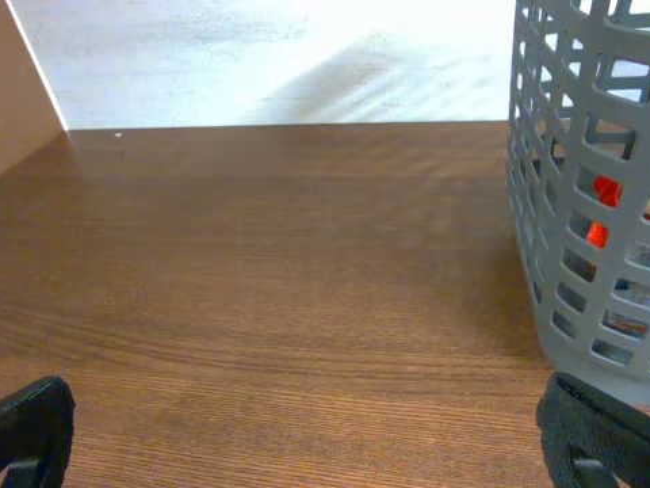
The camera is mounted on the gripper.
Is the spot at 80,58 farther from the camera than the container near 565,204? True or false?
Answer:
True.
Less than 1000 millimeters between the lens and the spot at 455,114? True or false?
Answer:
True.
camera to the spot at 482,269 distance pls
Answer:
Roughly 359 millimeters.
